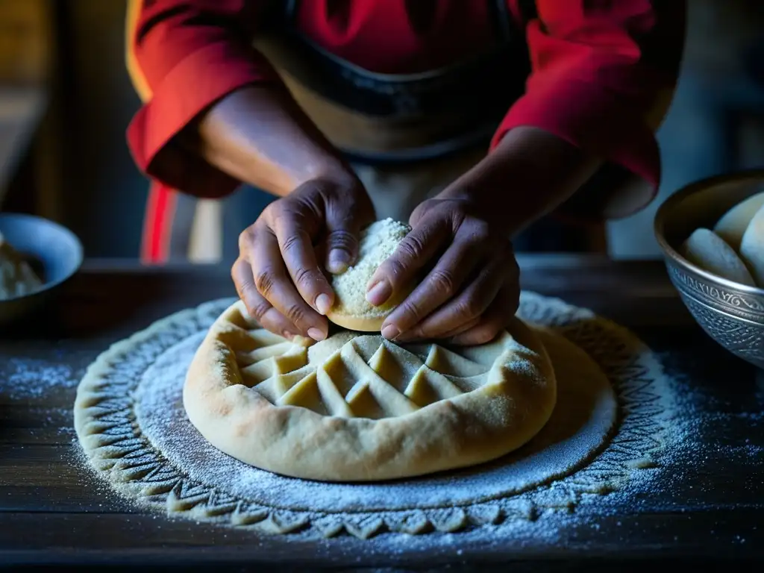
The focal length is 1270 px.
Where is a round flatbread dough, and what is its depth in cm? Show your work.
Pixel: (363, 402)
Endpoints: (183, 395), (553, 405)
Span in pixels = √((553 - 183)² + (405 - 395)²) = 370 px
Actual span ≈ 25.0 cm
Depth = focal length · actual span / span in pixels = 1270 · 25.0 / 370 = 85.8 cm
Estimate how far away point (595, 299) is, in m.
1.10
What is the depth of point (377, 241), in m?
0.90
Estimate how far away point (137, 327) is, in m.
1.05
